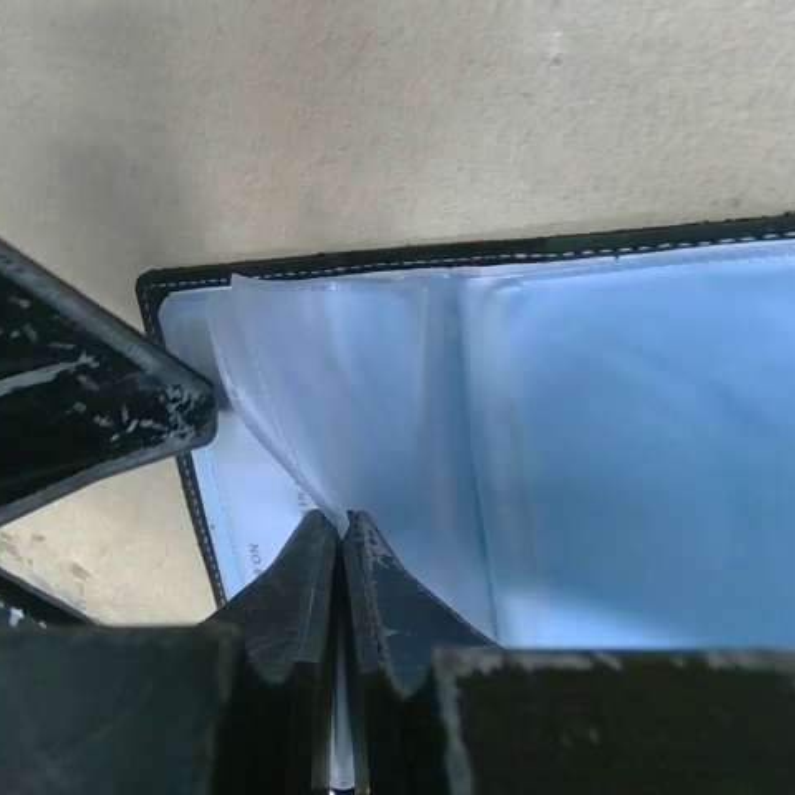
From the tips of the fingers, how far forward along the approach axis is the white printed card at (x=254, y=505), in millimeters? Tell me briefly.
Answer: 21 millimeters.
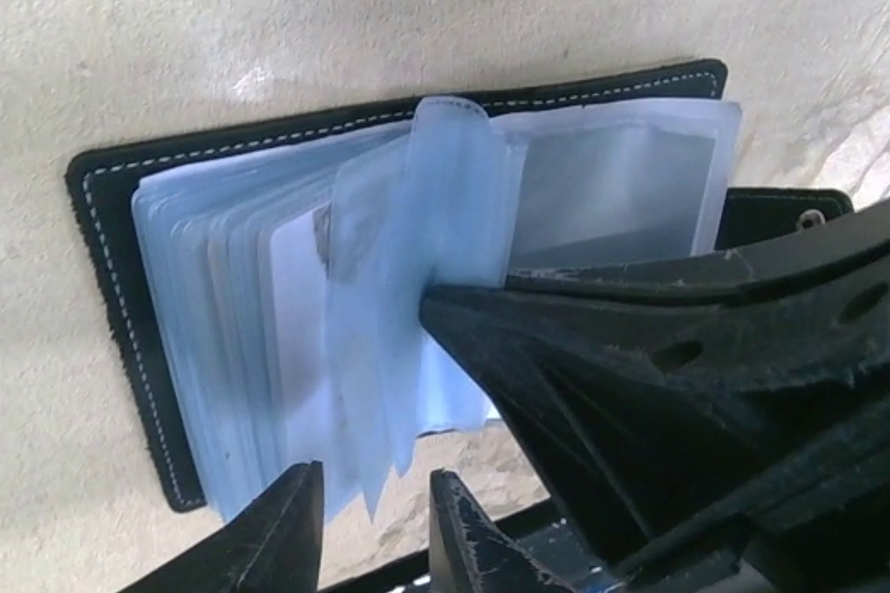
From the tips of the fingers, how far forward along the approach axis is the card holder at (x=106, y=236), in millimeters? Tell me briefly.
Answer: 34 millimeters.
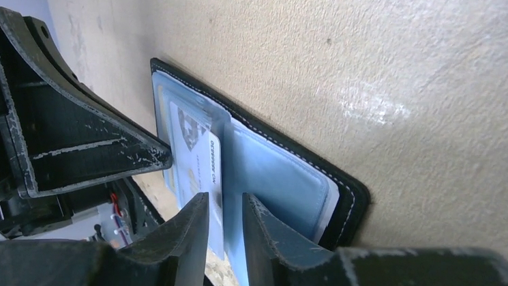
From the tips of the fingers, how far forward along the approach axis is the pale credit card at (x=213, y=160), in millimeters? Tell me briefly.
Answer: 17 millimeters.
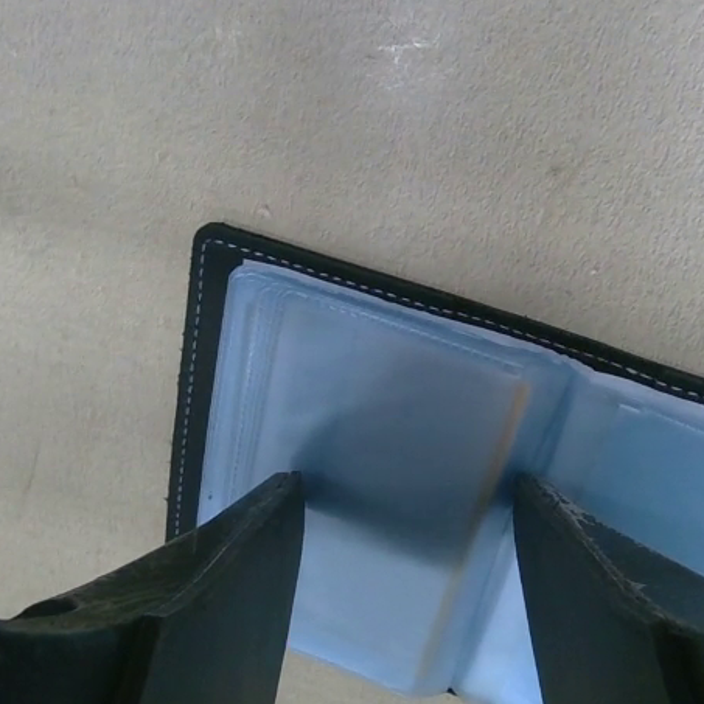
From the tips of the fingers, how far forward along the approach axis is the pale blue credit card at (x=397, y=446), in millimeters? Tell me briefly.
Answer: 5 millimeters.
